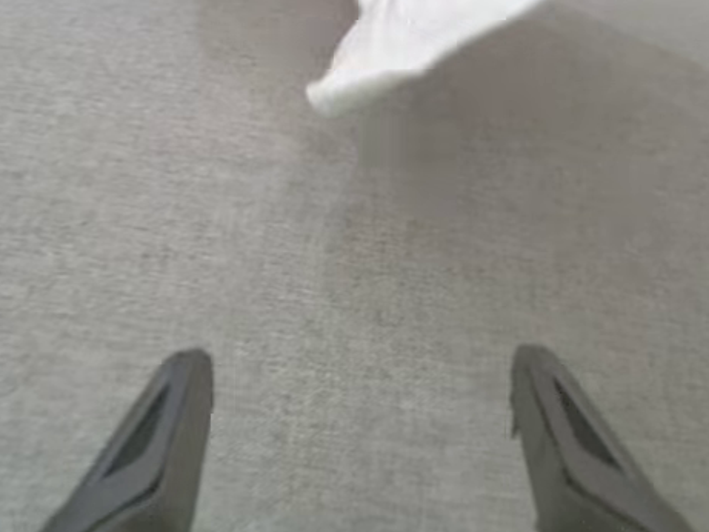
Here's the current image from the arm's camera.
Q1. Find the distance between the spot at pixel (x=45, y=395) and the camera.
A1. About 14.9 centimeters

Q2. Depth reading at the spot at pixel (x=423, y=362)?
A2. About 17.0 centimeters

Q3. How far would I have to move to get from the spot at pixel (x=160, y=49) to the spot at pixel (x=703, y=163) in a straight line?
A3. About 17.5 centimeters

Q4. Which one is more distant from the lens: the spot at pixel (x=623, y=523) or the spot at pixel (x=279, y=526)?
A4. The spot at pixel (x=279, y=526)

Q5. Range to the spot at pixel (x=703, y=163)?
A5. About 24.3 centimeters

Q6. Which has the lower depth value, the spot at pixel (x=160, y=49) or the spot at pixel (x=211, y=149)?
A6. The spot at pixel (x=211, y=149)

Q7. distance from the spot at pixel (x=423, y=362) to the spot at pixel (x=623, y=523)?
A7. About 9.5 centimeters

